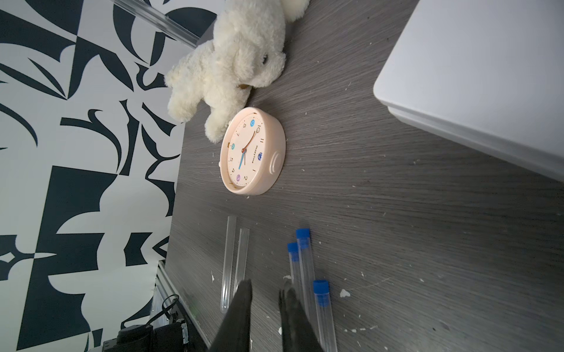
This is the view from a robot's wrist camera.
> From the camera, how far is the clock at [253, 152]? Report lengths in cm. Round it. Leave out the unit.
28
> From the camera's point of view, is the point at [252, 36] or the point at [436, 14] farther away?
point at [252, 36]
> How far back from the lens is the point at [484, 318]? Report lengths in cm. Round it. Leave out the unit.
12
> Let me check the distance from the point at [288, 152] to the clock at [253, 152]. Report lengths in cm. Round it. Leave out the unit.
5
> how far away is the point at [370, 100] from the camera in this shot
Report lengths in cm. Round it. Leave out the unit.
19
